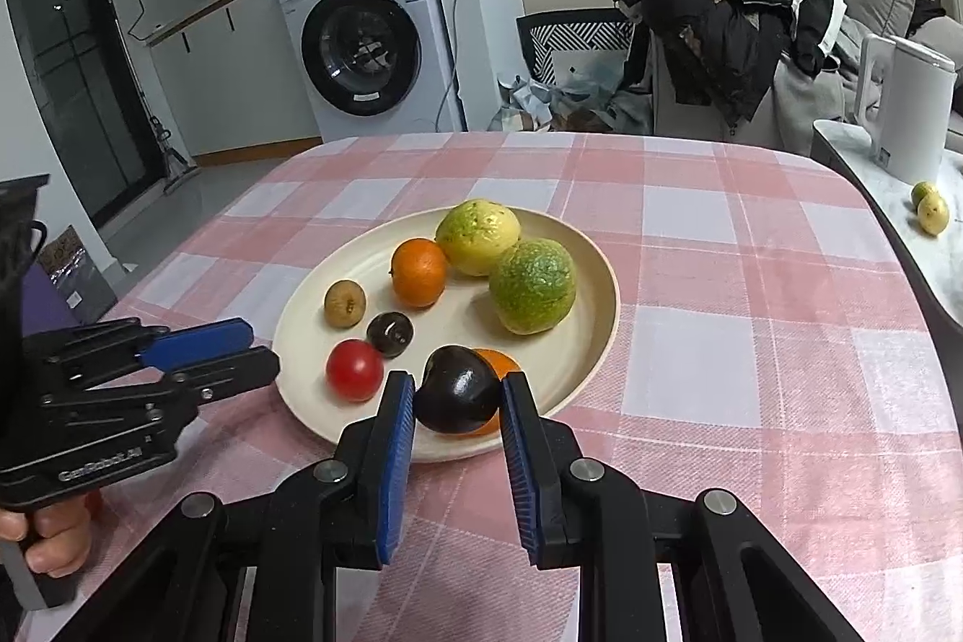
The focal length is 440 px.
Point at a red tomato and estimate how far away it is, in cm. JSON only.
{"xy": [352, 365], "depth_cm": 21.3}
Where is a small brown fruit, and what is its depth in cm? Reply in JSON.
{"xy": [344, 306], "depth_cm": 26.1}
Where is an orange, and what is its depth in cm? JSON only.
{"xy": [416, 264], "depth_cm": 25.3}
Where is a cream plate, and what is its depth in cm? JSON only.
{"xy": [560, 358], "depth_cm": 22.3}
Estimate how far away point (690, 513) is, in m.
0.067
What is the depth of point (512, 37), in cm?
148.1
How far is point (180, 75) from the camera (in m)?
1.840
